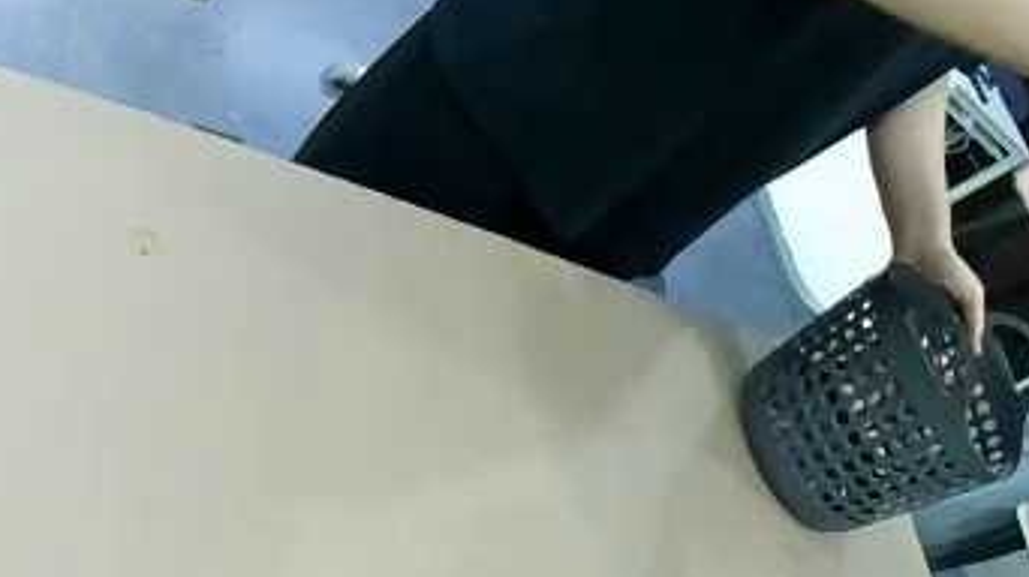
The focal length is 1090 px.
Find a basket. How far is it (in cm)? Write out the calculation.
Location: (880, 416)
Edges: (834, 307), (956, 490)
Size in pixels = sqrt((956 - 834)^2 + (490 - 307)^2) = 220 px
Real size ≈ 20.3 cm
Distance = focal length * real size / size in pixels = 1090 * 20.3 / 220 = 100.6 cm
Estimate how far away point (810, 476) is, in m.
1.02
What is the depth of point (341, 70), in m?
2.26
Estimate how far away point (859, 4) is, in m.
0.76
